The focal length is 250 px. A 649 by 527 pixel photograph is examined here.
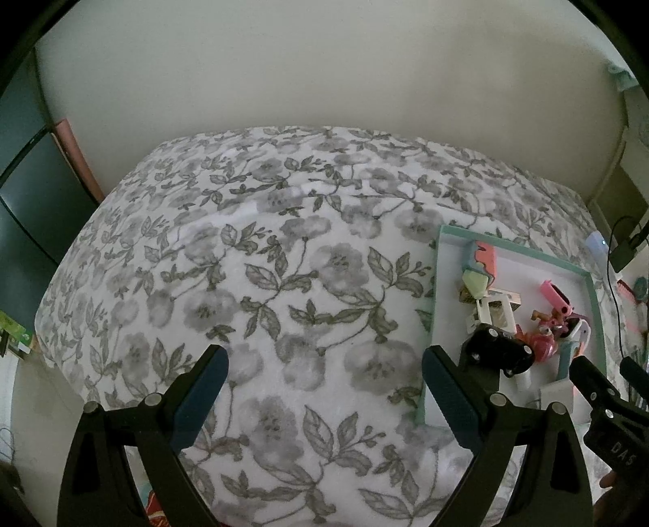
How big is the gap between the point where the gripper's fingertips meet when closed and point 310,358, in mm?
119

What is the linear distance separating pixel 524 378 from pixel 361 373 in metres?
0.180

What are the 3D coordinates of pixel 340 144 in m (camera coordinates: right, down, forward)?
(0.034, -0.272, 0.451)

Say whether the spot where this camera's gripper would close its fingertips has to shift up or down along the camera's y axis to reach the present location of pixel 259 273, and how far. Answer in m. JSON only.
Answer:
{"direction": "up", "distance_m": 0.041}

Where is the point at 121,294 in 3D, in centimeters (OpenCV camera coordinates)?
(-31.9, 2.6, 29.9)

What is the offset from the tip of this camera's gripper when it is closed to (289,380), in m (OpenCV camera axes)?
(-0.033, 0.066, 0.099)

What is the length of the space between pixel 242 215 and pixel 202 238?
2.78 inches

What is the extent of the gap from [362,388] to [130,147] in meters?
1.139

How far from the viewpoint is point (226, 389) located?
22.6 centimetres

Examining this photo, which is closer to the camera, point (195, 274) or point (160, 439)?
point (160, 439)

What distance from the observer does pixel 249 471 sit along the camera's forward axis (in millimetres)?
179

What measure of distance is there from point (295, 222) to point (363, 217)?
0.309 feet

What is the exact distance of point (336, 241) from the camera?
316 millimetres

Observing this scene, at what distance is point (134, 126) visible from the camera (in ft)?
1.953

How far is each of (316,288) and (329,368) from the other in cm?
9.2

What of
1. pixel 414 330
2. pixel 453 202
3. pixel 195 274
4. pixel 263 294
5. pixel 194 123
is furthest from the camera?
pixel 194 123

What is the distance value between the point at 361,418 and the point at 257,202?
316mm

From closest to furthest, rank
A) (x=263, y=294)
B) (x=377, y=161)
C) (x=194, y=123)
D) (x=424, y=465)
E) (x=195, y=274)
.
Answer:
(x=424, y=465), (x=263, y=294), (x=195, y=274), (x=377, y=161), (x=194, y=123)

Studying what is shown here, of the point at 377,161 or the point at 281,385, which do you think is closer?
the point at 281,385

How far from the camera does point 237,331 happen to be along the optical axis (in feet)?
0.853

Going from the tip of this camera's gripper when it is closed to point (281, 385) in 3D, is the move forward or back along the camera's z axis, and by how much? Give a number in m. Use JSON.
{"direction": "forward", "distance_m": 0.096}

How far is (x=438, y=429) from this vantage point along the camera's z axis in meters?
0.188

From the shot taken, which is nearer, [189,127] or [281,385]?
[281,385]

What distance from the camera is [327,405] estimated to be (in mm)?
214

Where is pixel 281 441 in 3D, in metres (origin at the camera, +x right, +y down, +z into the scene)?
(-0.039, 0.153, 0.196)

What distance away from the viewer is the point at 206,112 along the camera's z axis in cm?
54.7

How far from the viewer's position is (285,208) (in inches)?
13.97
